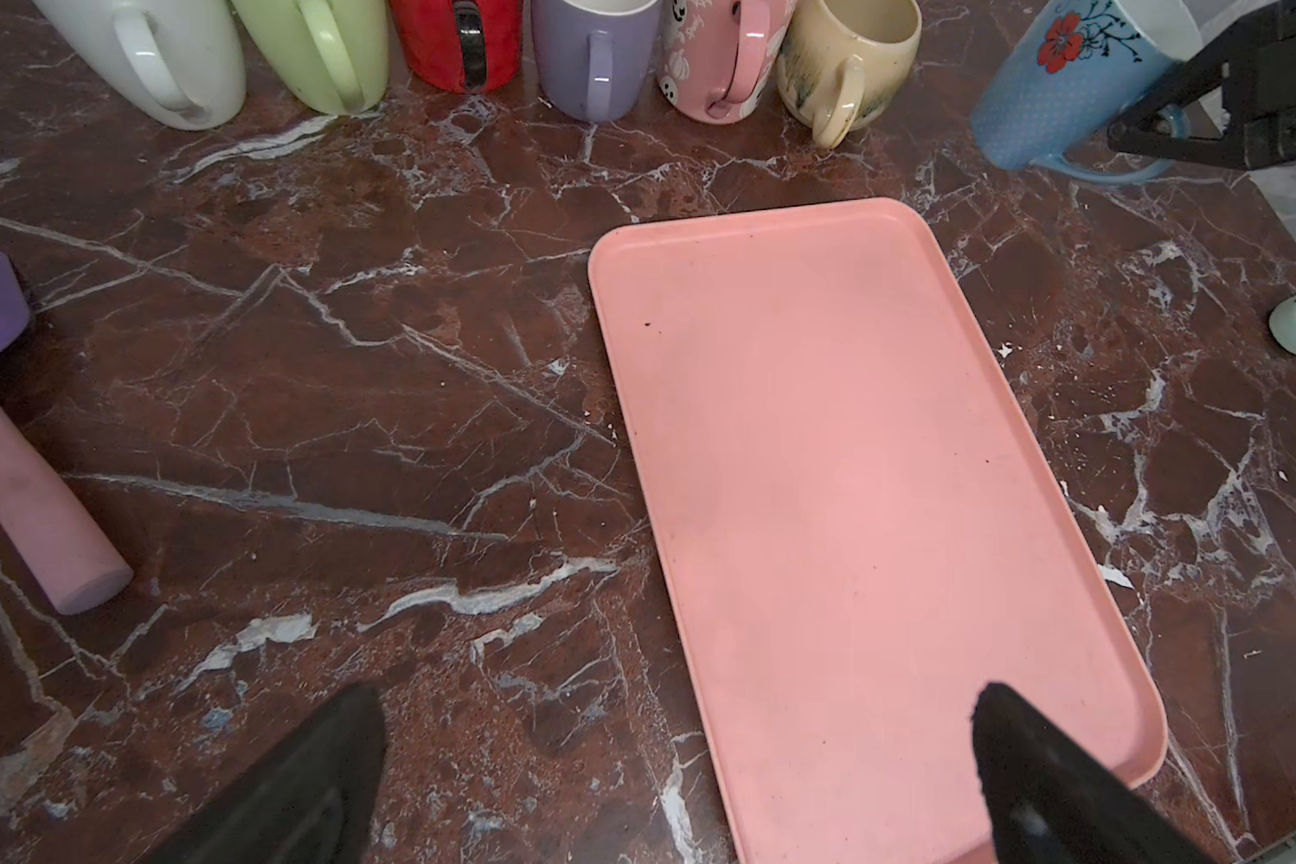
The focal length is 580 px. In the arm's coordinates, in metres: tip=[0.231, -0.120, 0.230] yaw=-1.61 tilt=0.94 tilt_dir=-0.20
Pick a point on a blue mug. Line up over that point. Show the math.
Blue mug: pixel (1067, 60)
Going straight down, the gripper lands at: (580, 706)
Offset right in the picture ≈ 0.240 m
Offset up in the picture ≈ 0.305 m
Picture right, in the arm's axes = (cos(yaw), sin(yaw)) = (cos(-1.61), sin(-1.61)) = (-0.039, -0.999)
Picture up, in the arm's axes = (-sin(yaw), cos(yaw)) = (0.999, -0.039)
Move = offset right × picture right + offset up × picture up = 0.240 × (-0.039, -0.999) + 0.305 × (0.999, -0.039) = (0.295, -0.252) m
Target = tip + move = (0.231, -0.120) + (0.295, -0.252) = (0.526, -0.372) m
Length of the move = √(0.295² + (-0.252)²) = 0.388 m
Lined up before moving (within 0.02 m)? 0.388 ≥ 0.02, so no
